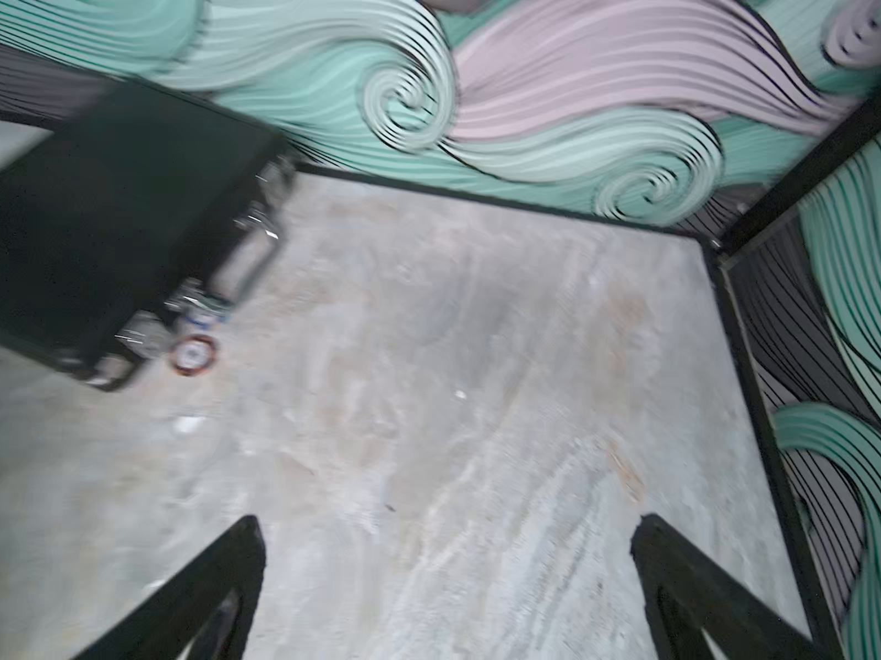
Judging by the wrist camera, the tool tip reaches alignment with the black hard briefcase at 75,229 by moving up.
The TCP must translate sideways to align with the black hard briefcase at 75,229, by 0.326 m left.
In the pointing direction, the distance still to close between the jaws and the black hard briefcase at 75,229 is 0.265 m.
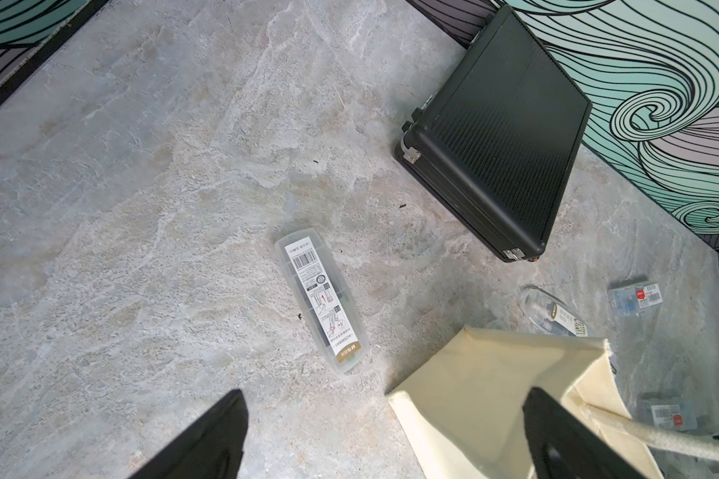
The TCP must translate sideways to align with the bag at 490,385, by 0.086 m right.
In the pointing direction, the distance still to close between the jaws and the bag at 490,385 is 0.093 m.
